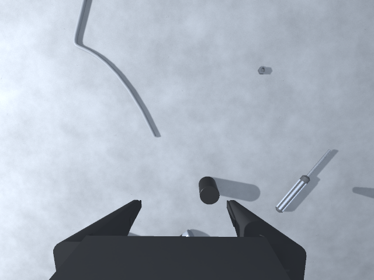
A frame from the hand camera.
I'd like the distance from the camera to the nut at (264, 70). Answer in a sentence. The camera sees the nut at (264, 70) at a depth of 24.7cm.
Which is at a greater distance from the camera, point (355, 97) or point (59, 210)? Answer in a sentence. Between point (355, 97) and point (59, 210), the one lying at greater depth is point (59, 210).
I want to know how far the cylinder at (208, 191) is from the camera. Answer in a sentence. The distance from the camera to the cylinder at (208, 191) is 24.3cm.
